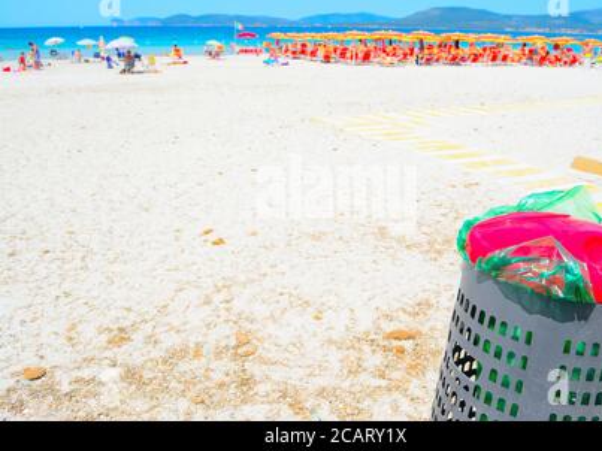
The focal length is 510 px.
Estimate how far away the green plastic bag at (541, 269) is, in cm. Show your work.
Endpoints: (476, 262), (594, 300)
Actual span ≈ 36.8 cm
Span in the image = √((594 − 476)² + (300 − 262)²) = 124 px
Depth = focal length × actual span ÷ span in the image = 510 × 36.8 ÷ 124 = 151.4 cm
